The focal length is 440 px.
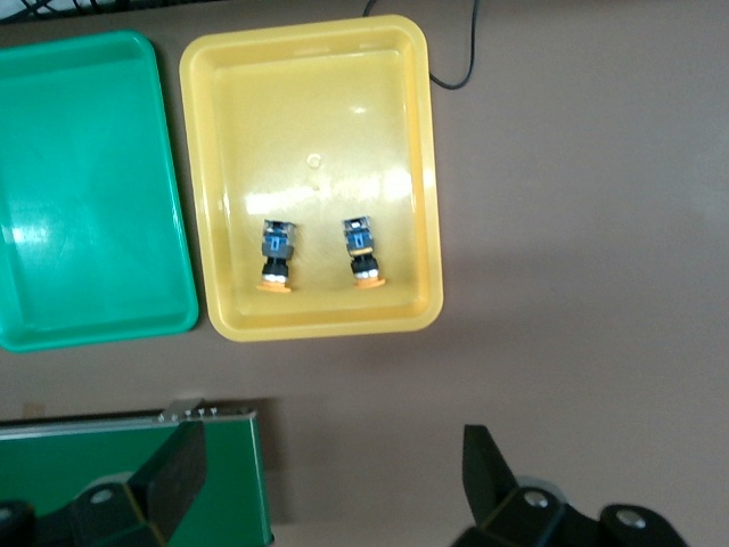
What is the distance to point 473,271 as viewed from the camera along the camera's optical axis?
0.508 m

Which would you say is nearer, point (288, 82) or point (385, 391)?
point (288, 82)

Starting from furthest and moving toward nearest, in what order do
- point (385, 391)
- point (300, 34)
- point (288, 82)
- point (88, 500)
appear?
point (385, 391)
point (288, 82)
point (300, 34)
point (88, 500)

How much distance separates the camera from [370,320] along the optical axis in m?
0.496

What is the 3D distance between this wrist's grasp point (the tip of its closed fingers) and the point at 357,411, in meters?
0.384

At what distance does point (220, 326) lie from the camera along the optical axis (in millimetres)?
500

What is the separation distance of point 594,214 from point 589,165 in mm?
55

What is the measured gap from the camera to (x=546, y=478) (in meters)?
0.533

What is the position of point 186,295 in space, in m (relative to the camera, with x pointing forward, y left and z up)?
(0.515, 0.212, -0.024)

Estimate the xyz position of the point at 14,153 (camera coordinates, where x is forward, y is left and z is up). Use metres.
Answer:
(0.515, 0.417, 0.144)

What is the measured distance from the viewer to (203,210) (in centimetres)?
48.7

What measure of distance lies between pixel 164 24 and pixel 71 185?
0.707 feet

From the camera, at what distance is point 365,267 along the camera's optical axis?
48.0 centimetres

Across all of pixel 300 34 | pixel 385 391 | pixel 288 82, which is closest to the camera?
pixel 300 34

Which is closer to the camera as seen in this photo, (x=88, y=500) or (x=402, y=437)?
(x=88, y=500)

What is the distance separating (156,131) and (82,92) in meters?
0.097

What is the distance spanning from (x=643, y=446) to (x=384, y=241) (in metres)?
0.395

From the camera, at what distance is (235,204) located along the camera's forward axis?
1.674ft

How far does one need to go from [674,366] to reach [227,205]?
1.819 ft

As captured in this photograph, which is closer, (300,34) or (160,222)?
(300,34)

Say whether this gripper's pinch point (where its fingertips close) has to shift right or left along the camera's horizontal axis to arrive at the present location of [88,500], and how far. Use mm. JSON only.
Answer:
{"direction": "left", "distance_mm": 55}

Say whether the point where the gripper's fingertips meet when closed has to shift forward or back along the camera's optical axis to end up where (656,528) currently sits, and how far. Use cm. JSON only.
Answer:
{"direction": "back", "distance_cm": 7.1}

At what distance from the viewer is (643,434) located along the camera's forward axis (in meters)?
0.521

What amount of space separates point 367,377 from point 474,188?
0.831 ft

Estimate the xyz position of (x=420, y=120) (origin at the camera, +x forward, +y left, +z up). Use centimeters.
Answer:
(46.5, -5.7, 16.4)

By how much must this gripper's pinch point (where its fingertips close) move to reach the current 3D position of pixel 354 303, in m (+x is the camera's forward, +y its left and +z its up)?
(0.355, 0.004, 0.027)

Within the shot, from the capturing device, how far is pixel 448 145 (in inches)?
19.41
